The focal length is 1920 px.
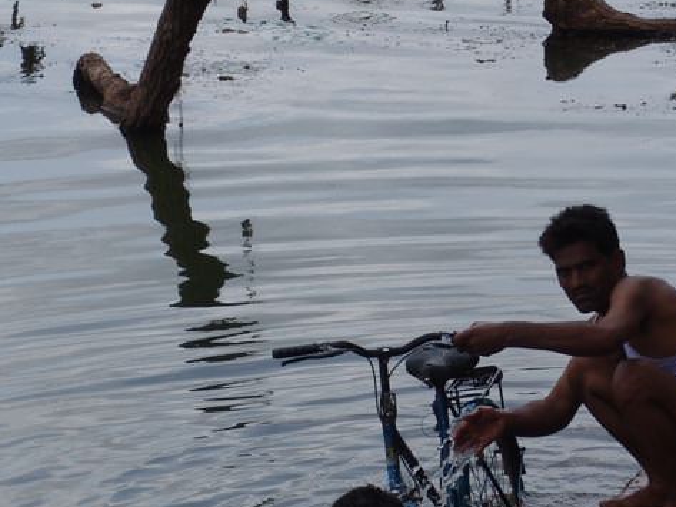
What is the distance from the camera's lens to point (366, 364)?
8.55m

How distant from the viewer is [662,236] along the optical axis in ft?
33.6

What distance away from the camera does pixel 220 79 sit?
14.4 meters

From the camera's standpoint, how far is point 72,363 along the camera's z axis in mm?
8459

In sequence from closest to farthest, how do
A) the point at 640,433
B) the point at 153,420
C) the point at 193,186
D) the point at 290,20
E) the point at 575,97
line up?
the point at 640,433
the point at 153,420
the point at 193,186
the point at 575,97
the point at 290,20

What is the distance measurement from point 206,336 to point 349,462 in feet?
5.53

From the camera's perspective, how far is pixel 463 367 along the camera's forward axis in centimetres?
549

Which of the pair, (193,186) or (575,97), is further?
(575,97)

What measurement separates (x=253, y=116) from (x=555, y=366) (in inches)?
206

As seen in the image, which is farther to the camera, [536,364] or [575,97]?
[575,97]

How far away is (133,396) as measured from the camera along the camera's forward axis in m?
8.12

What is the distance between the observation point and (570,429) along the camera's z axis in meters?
7.81

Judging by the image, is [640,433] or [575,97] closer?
[640,433]

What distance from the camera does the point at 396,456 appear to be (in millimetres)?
5517

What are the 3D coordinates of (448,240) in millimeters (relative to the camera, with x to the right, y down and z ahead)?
(580, -68, 10167)

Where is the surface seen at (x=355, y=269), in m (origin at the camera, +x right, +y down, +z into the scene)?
(0.09, 0.08, 9.70)

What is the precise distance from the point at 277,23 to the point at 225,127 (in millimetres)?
3746

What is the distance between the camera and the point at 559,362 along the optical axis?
8519 millimetres

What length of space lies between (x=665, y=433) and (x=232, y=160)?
256 inches

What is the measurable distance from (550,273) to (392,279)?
2.67ft

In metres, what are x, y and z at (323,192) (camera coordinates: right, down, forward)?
(-0.08, -0.36, 11.20)

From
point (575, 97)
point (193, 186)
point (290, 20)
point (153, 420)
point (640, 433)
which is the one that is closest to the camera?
point (640, 433)

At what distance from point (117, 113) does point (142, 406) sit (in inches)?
212
